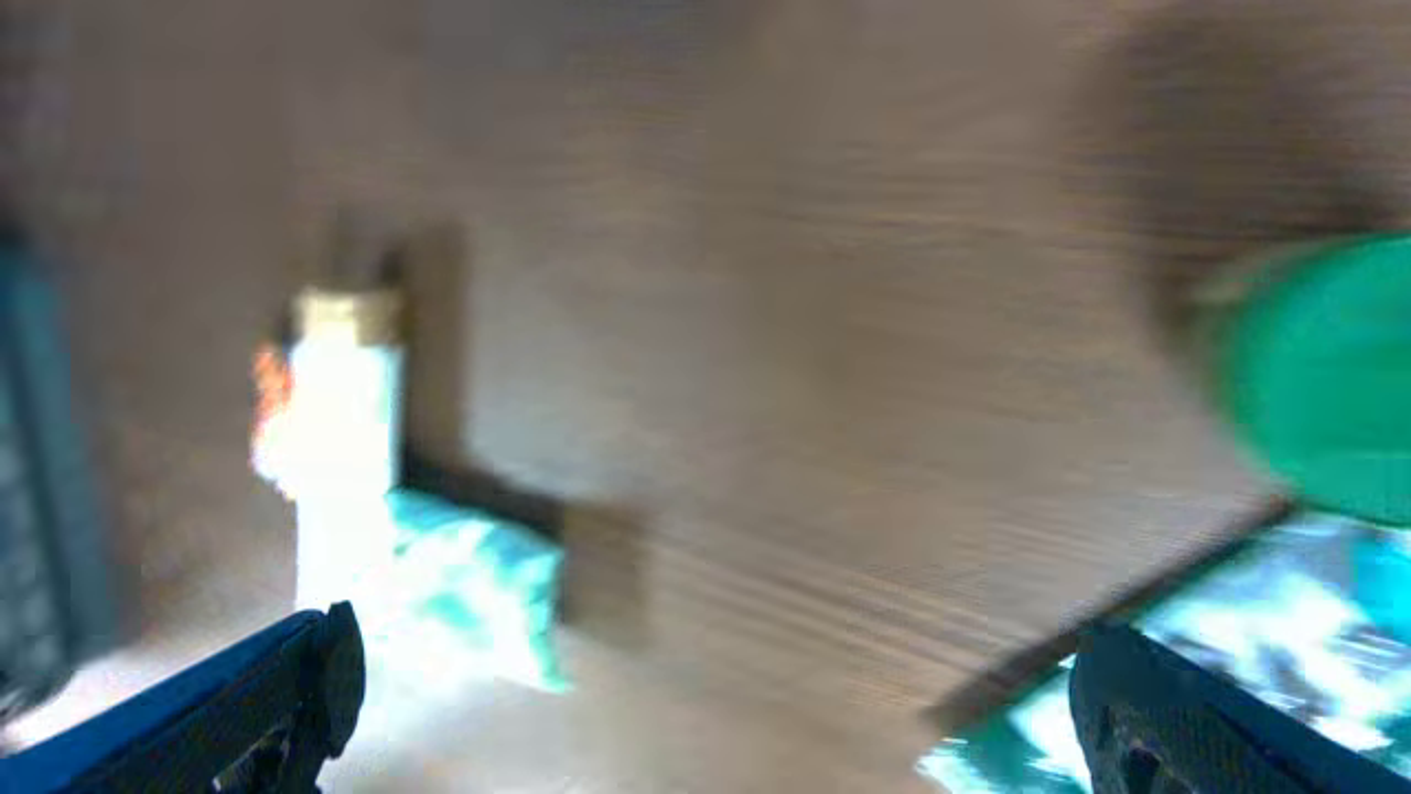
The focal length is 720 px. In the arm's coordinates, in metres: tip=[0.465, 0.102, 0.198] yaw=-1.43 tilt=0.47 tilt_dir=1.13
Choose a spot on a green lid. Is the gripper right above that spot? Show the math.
Green lid: pixel (1315, 338)
Going straight down, the gripper lands at: (908, 402)
Offset right in the picture ≈ 0.099 m
Offset up in the picture ≈ 0.037 m
Picture right, in the arm's axes = (cos(yaw), sin(yaw)) = (cos(-1.43), sin(-1.43)) = (0.140, -0.990)
Picture up, in the arm's axes = (-sin(yaw), cos(yaw)) = (0.990, 0.140)
Move = offset right * picture right + offset up * picture up = 0.099 * (0.140, -0.990) + 0.037 * (0.990, 0.140) = (0.050, -0.093) m
New position = tip + move = (0.465, 0.102) + (0.050, -0.093) = (0.515, 0.009) m
Distance to move = sqrt(0.050^2 + (-0.093)^2) = 0.106 m
Lined up (within 0.02 m)? 0.106 >= 0.02, so no
